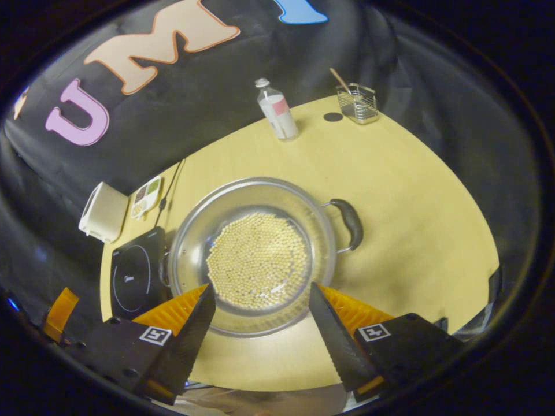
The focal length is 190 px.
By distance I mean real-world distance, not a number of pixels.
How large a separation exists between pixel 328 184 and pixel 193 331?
13.17 inches

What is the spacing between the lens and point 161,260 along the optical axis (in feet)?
1.066

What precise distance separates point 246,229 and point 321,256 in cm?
16.1

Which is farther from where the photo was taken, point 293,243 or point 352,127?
point 352,127

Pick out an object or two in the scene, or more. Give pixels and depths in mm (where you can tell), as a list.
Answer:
- cooktop (136,277): 314 mm
- bottle (276,109): 353 mm
- pot (251,253): 317 mm
- small wire holder (357,101)
- worktop (410,191): 278 mm

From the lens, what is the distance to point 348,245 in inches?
10.74

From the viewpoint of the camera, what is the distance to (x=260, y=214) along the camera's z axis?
1.135 feet

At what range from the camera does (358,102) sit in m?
0.334

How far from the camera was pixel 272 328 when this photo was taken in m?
0.201

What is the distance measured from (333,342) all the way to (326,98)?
67.3 centimetres

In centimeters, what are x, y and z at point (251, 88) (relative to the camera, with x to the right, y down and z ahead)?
(-6.3, -39.0, 42.0)

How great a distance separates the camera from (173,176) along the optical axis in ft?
1.808

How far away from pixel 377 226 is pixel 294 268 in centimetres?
15.5

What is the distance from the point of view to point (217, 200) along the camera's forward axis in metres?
0.329

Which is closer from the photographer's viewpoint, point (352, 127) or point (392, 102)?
point (352, 127)

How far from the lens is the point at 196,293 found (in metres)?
0.116

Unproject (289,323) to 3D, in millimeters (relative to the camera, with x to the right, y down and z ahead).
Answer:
(19, 167, 195)

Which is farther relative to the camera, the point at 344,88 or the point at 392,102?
the point at 392,102
